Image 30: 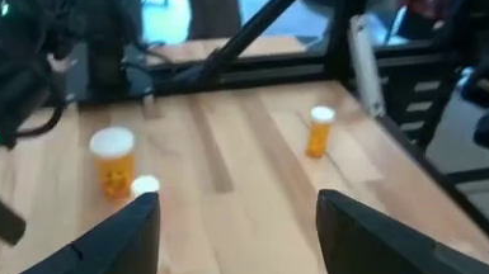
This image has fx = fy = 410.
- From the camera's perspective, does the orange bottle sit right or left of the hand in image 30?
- left
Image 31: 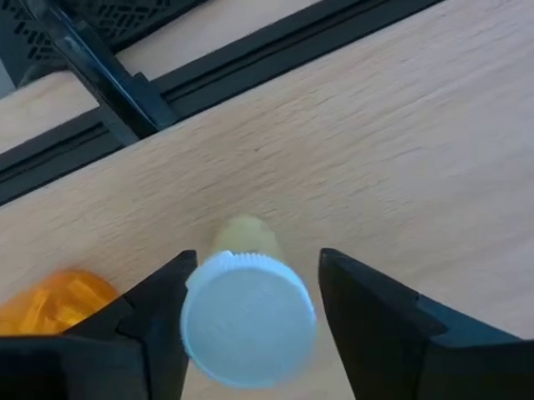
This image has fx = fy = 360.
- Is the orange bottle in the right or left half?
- left
